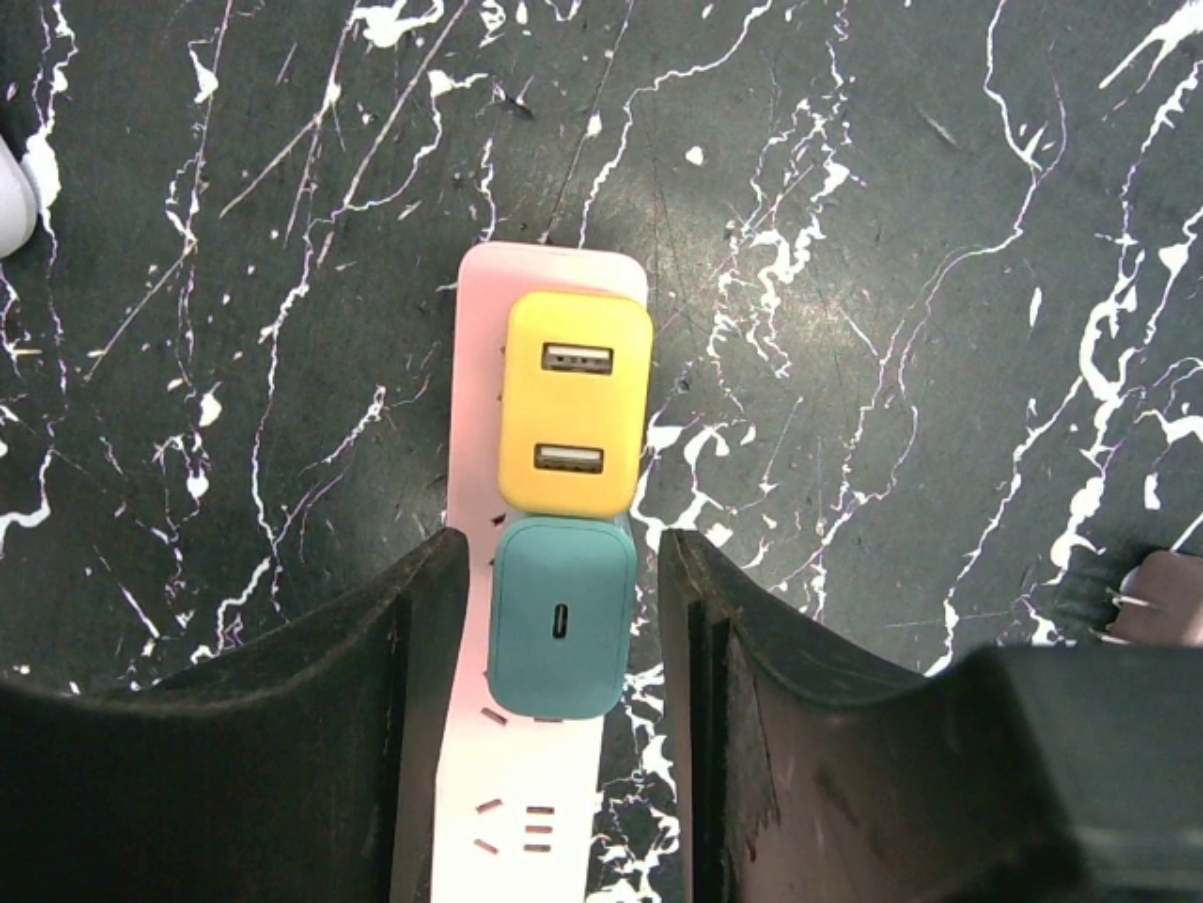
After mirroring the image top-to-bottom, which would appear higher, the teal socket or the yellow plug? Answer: The teal socket.
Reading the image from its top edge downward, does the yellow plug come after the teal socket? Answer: No.
